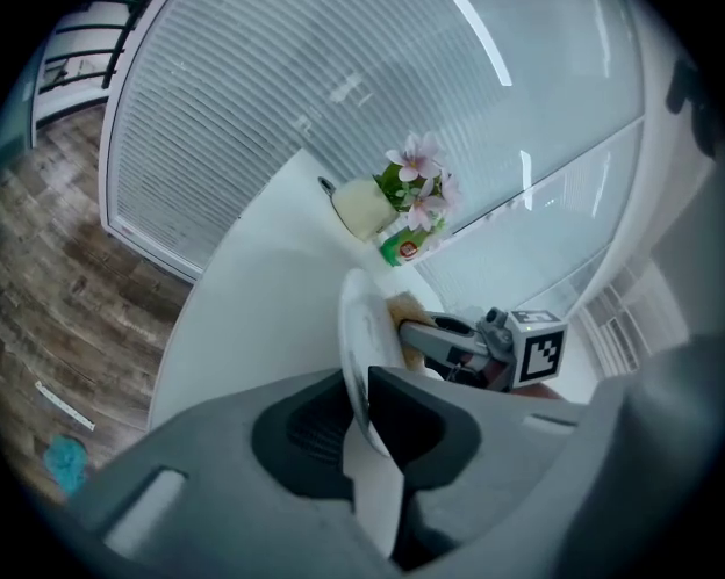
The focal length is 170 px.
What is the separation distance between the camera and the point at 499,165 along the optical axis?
37.9 cm

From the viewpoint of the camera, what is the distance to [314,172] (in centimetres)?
27.6

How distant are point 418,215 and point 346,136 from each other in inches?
11.84

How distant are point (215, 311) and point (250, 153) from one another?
1.527 feet

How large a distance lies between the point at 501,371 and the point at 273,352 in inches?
8.30

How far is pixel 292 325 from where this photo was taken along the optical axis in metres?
0.115

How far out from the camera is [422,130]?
32.3 centimetres

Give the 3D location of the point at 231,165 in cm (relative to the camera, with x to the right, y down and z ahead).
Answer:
(-33.5, -31.6, 32.6)

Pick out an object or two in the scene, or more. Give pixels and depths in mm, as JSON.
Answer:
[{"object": "sponge", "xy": [406, 316], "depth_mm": 204}]

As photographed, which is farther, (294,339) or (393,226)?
(393,226)

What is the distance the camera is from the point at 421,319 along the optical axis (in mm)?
199

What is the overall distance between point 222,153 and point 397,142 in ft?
1.447

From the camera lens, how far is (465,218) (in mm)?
525

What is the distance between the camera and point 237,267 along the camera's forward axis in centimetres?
9.6

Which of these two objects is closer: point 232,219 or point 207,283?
point 207,283

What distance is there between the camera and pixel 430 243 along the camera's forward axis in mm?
268

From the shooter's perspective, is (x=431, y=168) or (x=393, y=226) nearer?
(x=431, y=168)

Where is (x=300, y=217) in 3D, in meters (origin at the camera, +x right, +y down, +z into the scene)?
(-0.069, -0.080, 0.179)
